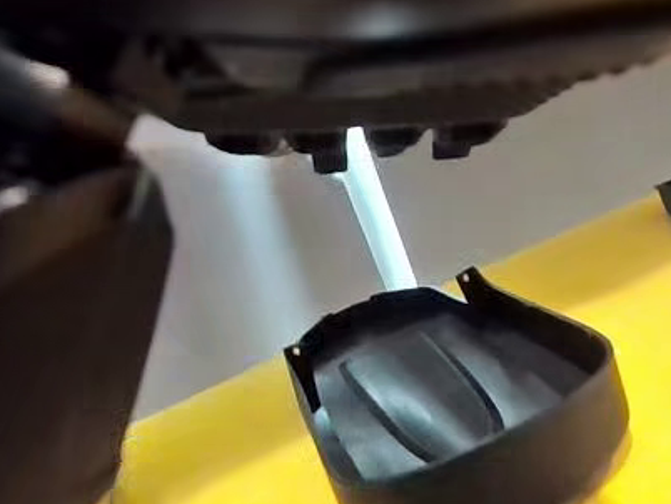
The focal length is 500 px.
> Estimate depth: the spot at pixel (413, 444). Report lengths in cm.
~21.6cm
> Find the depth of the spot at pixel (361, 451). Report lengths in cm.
~21.5cm
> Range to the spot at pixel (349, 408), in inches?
~9.6in
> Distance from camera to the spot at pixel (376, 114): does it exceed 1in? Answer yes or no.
yes
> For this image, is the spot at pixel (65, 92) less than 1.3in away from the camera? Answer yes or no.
no
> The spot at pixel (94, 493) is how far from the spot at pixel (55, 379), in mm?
~28mm
